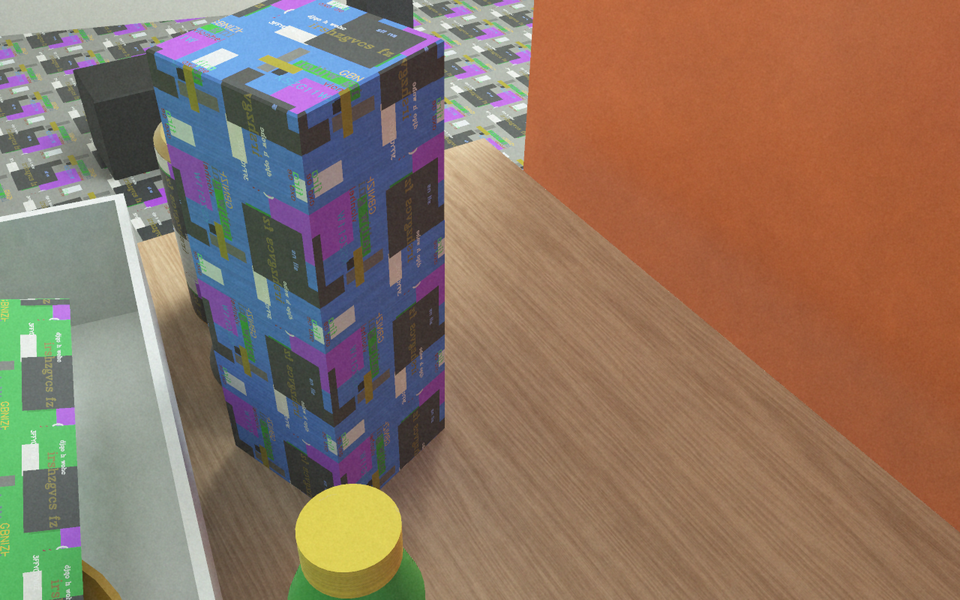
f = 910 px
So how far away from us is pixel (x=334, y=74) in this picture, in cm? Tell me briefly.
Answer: From the lens, pixel (x=334, y=74) is about 28.8 cm away.
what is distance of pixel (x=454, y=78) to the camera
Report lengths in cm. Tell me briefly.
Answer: The camera is separated from pixel (x=454, y=78) by 267.0 cm.
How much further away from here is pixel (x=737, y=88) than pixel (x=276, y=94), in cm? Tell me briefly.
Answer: The difference in camera distance, pixel (x=737, y=88) minus pixel (x=276, y=94), is 21.0 cm.
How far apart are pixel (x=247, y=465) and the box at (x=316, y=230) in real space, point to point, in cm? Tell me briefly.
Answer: The distance from pixel (x=247, y=465) to the box at (x=316, y=230) is 16.7 cm.
